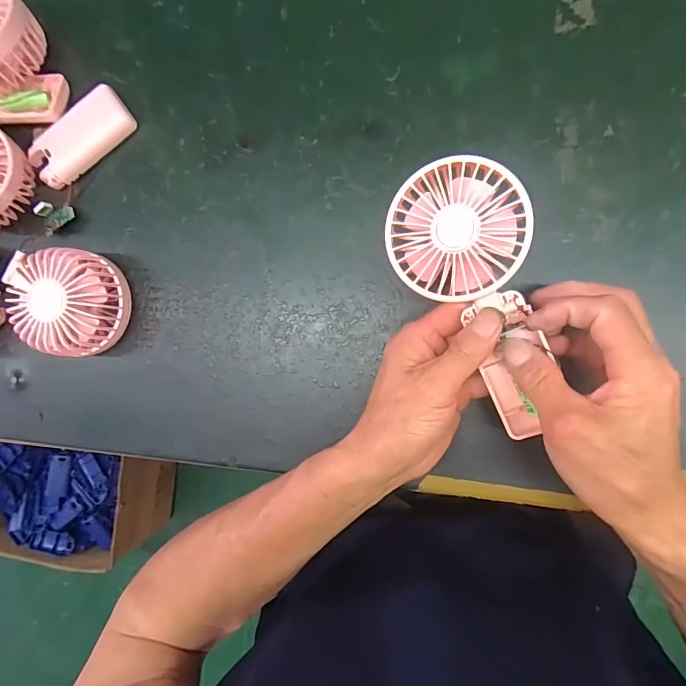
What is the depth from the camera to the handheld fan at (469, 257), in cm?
27.7
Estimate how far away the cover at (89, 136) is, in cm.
36.5
